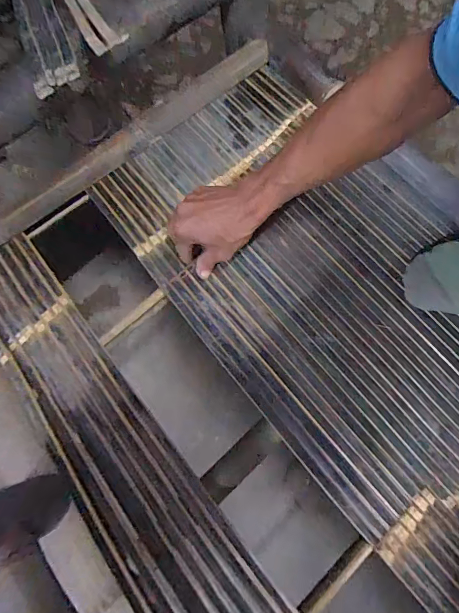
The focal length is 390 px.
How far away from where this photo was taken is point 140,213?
1.973ft

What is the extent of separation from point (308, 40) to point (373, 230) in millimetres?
788

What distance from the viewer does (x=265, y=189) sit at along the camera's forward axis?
16.74 inches

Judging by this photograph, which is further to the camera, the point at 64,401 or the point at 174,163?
the point at 174,163

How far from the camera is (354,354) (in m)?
0.496

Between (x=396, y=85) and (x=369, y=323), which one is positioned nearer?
(x=396, y=85)

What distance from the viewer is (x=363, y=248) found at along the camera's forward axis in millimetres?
525

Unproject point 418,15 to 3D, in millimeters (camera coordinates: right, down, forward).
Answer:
(532, -824, 948)

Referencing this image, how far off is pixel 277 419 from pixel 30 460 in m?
0.290

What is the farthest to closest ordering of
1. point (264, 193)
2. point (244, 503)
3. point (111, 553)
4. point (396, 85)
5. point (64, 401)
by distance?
point (244, 503) > point (64, 401) > point (111, 553) > point (264, 193) > point (396, 85)

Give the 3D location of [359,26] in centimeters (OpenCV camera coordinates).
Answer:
(36.2, -78.1, 96.8)

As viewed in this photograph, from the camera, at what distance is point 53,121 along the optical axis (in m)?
0.588

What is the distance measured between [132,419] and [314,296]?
0.274 meters

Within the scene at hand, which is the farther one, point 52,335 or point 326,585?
point 52,335

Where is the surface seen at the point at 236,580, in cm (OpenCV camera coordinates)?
(1.6, 28.7, 45.8)

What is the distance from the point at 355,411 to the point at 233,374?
15.9 centimetres

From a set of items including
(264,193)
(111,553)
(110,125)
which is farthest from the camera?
(110,125)

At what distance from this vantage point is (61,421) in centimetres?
54.1

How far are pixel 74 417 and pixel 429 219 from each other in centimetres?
53.6

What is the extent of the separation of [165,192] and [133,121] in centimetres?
12.6

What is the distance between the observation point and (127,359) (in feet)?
2.881

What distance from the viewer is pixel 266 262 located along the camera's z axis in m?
0.546

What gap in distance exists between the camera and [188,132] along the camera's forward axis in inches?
24.59
